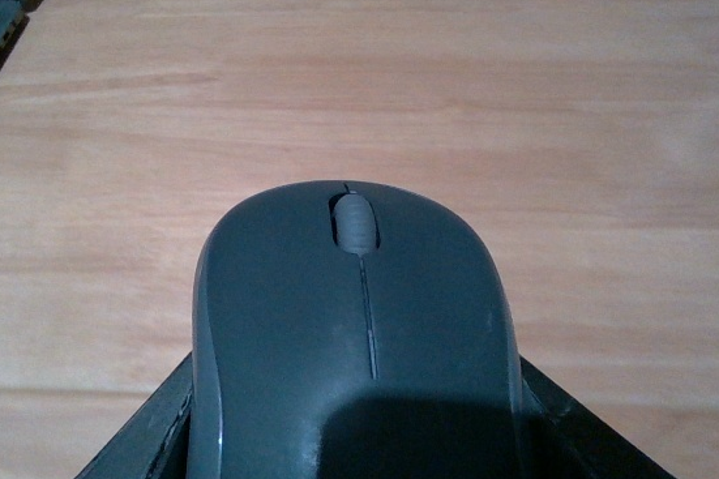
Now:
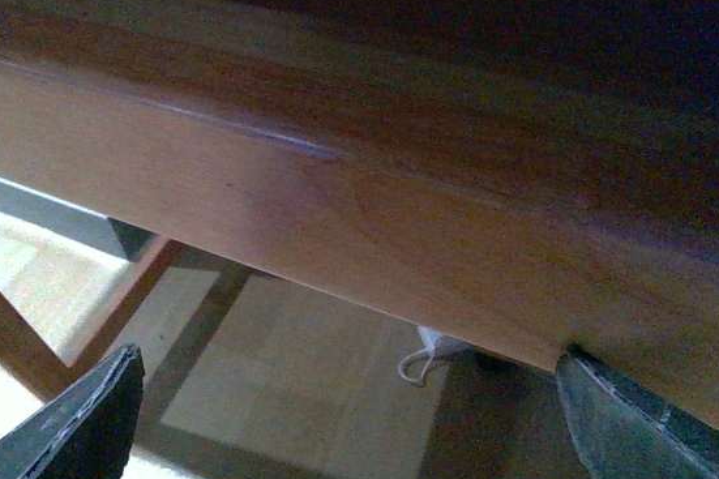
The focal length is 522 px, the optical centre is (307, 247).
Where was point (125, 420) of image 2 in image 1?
on the gripper
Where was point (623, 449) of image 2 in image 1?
on the gripper
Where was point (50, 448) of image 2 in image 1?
on the gripper
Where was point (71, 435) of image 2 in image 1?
on the gripper
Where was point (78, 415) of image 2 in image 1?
on the gripper
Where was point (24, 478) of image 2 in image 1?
on the gripper
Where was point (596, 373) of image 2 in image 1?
on the gripper
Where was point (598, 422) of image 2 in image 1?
on the gripper
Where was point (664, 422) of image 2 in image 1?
on the gripper
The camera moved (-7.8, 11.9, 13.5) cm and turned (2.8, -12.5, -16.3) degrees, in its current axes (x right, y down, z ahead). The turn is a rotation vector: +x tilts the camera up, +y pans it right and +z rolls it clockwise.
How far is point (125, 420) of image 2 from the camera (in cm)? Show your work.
Same point in image 1: it moves with the camera, so can't triangulate
Estimated depth ≈ 9.1 cm
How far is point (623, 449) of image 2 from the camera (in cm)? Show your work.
Same point in image 1: it moves with the camera, so can't triangulate
Estimated depth ≈ 8.4 cm
